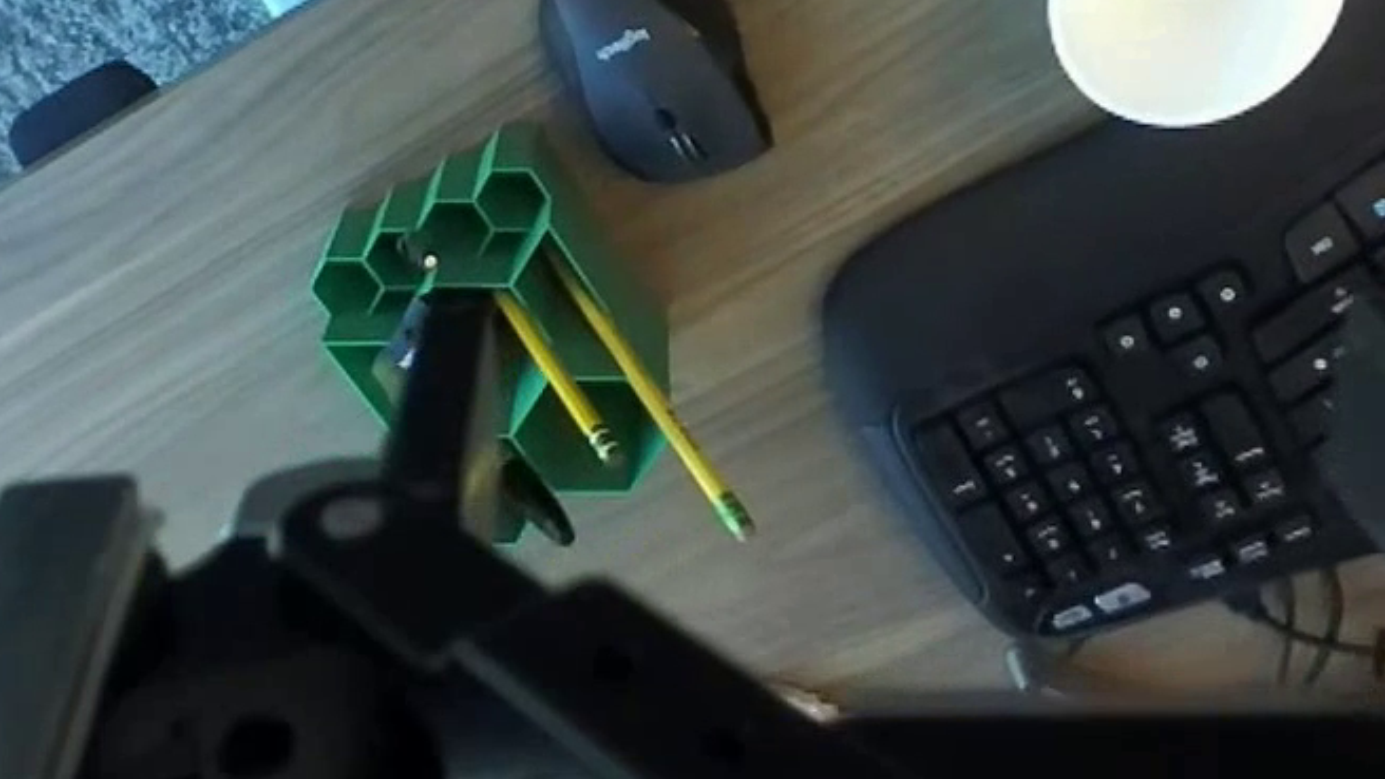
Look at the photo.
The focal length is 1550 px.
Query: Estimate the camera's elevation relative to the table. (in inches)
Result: 22.2
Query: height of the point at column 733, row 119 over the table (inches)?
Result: 1.4
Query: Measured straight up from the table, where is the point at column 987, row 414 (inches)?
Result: 1.2
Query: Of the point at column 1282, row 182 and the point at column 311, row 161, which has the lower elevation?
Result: point at column 311, row 161
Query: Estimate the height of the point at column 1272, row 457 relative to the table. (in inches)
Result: 1.5
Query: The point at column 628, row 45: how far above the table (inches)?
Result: 1.4
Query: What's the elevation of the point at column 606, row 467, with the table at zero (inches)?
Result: 2.7
